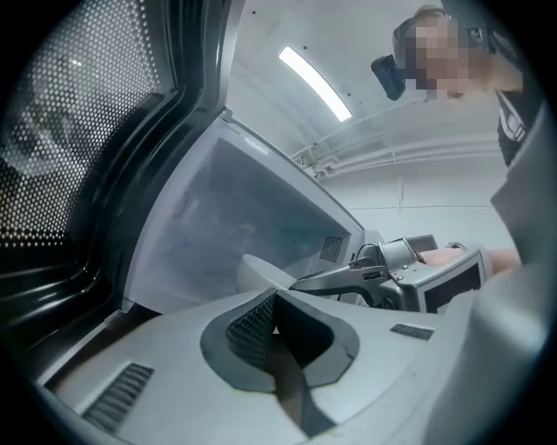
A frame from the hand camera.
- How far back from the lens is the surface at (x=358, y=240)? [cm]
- Around 25.7 cm
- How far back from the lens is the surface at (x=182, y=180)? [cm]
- Around 11.0 cm
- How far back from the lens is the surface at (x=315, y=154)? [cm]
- Around 277.6 cm
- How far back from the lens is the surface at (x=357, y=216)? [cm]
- Around 206.3 cm
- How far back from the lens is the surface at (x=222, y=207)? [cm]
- Around 37.7 cm
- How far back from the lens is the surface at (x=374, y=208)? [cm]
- Around 188.2 cm
